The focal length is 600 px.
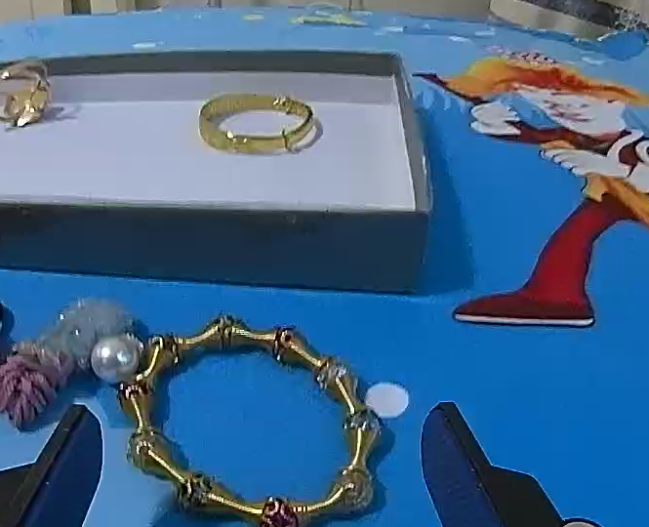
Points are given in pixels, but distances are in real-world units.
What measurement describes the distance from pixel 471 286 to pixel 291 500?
10.7 centimetres

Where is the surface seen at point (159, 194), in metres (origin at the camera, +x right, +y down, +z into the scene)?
(-0.070, -0.030, 0.249)

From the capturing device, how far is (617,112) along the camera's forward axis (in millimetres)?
367

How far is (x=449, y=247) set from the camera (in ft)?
0.742

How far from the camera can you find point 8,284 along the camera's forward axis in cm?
19.7

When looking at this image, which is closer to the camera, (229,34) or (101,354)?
(101,354)

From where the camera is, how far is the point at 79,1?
97.3cm

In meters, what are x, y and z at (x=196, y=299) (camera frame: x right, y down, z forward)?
(-0.042, 0.012, 0.196)

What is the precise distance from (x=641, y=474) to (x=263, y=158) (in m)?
0.205

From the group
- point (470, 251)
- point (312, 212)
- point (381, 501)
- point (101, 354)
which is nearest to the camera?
point (381, 501)

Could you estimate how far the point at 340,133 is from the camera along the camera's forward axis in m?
0.300

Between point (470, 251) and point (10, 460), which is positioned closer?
point (10, 460)

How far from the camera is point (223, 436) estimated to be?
0.151 m

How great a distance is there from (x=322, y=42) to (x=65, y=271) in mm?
326

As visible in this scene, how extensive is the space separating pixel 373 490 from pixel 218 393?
0.052m

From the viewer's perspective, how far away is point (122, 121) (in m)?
0.311

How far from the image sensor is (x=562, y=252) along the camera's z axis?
0.227 m

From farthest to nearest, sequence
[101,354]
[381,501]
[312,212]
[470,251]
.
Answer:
[470,251]
[312,212]
[101,354]
[381,501]

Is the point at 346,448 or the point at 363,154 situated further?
the point at 363,154

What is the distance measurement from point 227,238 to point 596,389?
0.126m

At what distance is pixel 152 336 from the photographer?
181mm

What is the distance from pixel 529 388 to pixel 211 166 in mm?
171

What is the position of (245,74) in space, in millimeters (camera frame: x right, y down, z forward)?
(-43, -107, 328)
